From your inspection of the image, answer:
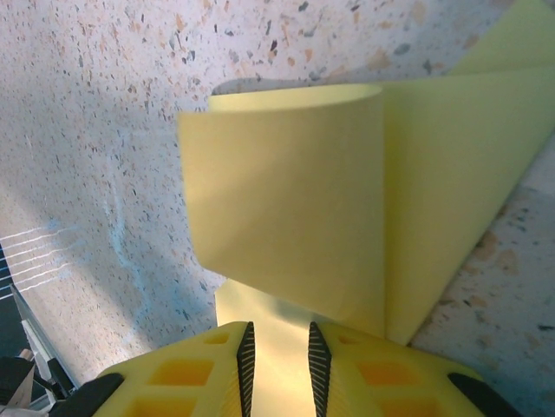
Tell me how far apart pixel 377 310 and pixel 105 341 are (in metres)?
0.253

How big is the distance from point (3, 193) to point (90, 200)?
28.5cm

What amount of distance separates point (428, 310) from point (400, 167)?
0.030 meters

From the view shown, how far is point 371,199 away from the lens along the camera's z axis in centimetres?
6.7

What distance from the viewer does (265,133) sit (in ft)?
0.264

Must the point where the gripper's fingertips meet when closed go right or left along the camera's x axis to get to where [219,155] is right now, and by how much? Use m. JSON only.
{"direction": "left", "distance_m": 0.018}

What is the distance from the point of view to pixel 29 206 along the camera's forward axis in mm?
307

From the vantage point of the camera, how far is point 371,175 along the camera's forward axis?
0.214 ft

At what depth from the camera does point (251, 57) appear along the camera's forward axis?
8.1 cm

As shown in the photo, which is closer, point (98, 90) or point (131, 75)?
point (131, 75)

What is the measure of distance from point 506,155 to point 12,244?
55.4cm

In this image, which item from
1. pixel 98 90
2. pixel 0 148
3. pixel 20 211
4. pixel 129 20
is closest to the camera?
pixel 129 20

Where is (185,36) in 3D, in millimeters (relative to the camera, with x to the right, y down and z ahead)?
(-26, -49, 95)

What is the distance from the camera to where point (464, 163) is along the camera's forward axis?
0.055 m

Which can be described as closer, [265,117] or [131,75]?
[265,117]

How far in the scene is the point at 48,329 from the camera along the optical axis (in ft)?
1.486

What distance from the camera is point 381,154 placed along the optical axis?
0.208ft

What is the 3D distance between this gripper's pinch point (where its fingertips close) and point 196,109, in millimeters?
71

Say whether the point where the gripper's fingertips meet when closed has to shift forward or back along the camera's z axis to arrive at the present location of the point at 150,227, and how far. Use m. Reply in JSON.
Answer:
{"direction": "forward", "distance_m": 0.052}

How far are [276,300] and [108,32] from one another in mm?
112

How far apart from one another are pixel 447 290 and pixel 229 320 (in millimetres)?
78

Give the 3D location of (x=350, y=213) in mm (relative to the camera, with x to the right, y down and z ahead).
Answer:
(15, 0, 70)

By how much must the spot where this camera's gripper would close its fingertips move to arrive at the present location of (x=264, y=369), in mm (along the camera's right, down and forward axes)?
(-6, 18, 21)

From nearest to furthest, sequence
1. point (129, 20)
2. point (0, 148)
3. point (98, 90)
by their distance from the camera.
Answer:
point (129, 20) → point (98, 90) → point (0, 148)

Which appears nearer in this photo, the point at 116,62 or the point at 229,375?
the point at 229,375

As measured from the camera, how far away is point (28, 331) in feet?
1.968

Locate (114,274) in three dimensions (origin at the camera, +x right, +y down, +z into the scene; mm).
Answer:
(-95, 36, 195)
